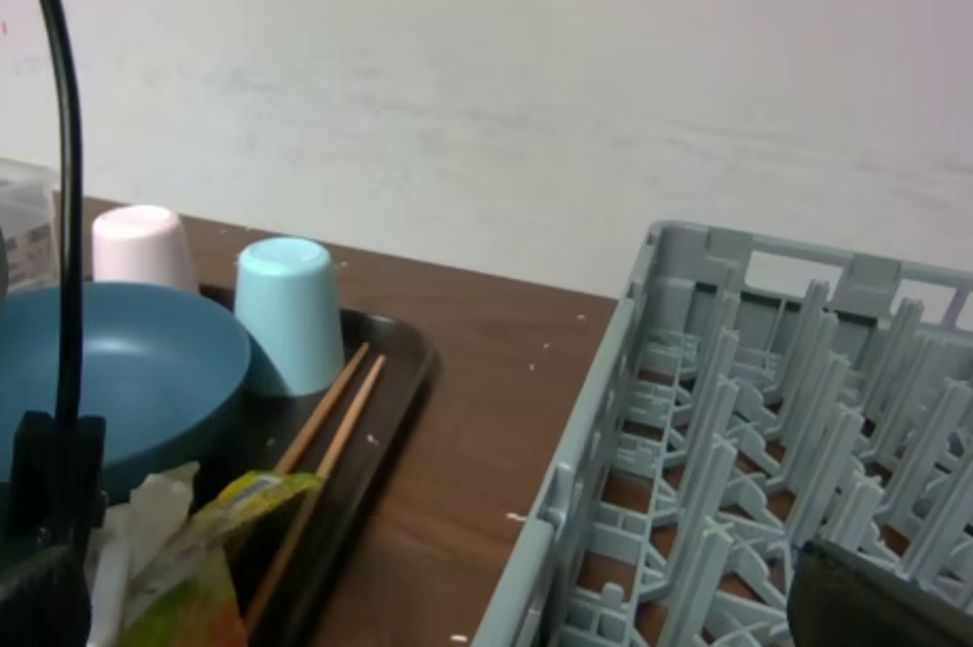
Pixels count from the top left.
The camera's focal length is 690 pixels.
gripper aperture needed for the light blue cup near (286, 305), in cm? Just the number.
6

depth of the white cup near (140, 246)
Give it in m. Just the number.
0.44

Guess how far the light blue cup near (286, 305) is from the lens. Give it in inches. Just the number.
16

